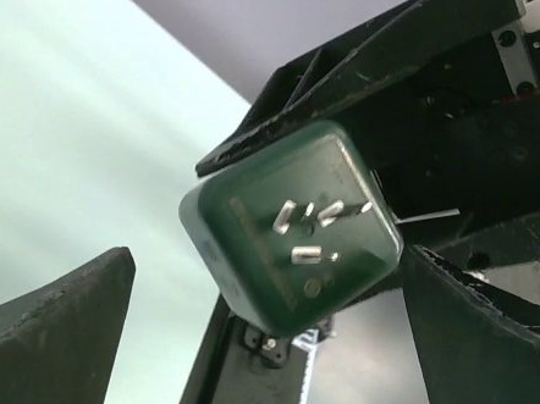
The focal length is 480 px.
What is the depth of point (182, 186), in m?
0.60
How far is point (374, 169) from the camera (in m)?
0.23
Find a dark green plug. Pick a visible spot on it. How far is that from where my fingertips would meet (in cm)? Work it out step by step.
Where the fingertips would meet: at (264, 258), depth ≈ 14.9 cm
Dark green plug: at (292, 228), depth ≈ 14.5 cm
Ahead = object depth - fingertip depth = 14.5 - 14.9 = -0.4 cm
Right of the fingertips ≈ 0.9 cm
Down from the fingertips ≈ -0.9 cm
Straight-line distance = √(ahead² + right² + down²) = √((-0.4)² + 0.9² + (-0.9)²) = 1.3 cm
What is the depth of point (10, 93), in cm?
49.5
